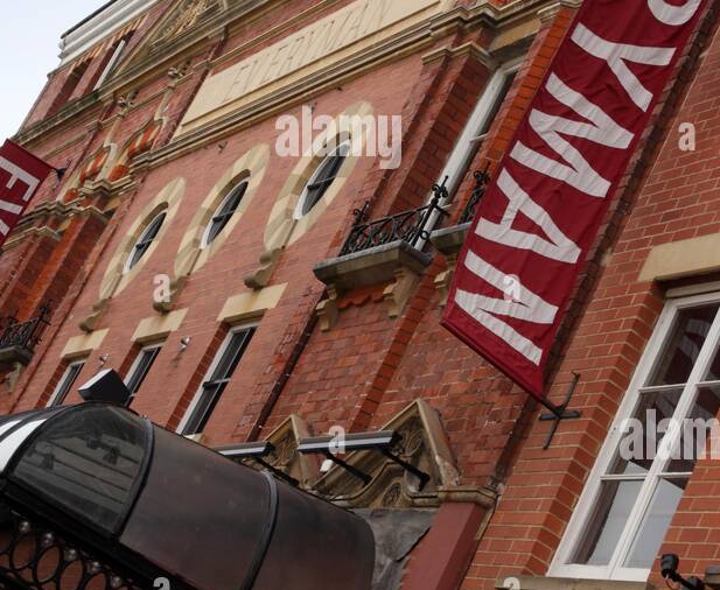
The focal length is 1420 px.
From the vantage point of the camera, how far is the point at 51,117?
1226 inches

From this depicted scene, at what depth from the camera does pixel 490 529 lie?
33.9ft

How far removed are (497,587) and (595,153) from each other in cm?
310

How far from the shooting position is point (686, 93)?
35.8 feet

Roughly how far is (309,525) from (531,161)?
130 inches

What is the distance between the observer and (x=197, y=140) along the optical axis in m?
21.6

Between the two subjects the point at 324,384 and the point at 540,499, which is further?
the point at 324,384

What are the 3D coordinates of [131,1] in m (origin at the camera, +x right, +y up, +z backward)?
(-5.32, 6.82, -32.55)

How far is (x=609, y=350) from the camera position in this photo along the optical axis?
10.1m

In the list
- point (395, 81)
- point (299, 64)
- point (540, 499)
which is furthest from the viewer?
point (299, 64)

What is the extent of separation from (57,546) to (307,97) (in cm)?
985

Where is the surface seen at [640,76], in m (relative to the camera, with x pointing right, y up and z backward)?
(2.04, 1.59, -10.26)

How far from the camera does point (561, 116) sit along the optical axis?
33.3 feet

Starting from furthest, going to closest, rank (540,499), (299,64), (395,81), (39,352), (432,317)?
(39,352), (299,64), (395,81), (432,317), (540,499)

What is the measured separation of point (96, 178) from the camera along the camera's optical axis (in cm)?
2586

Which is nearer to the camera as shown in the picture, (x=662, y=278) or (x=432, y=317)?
(x=662, y=278)

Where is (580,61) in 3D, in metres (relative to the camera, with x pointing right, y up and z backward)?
(1.59, 1.69, -10.18)

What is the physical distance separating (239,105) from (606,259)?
433 inches

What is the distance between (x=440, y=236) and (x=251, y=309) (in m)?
4.16

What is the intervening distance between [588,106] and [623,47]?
0.52 meters

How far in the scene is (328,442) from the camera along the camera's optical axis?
12.1 metres

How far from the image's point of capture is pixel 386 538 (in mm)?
11416

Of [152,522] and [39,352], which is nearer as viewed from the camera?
[152,522]
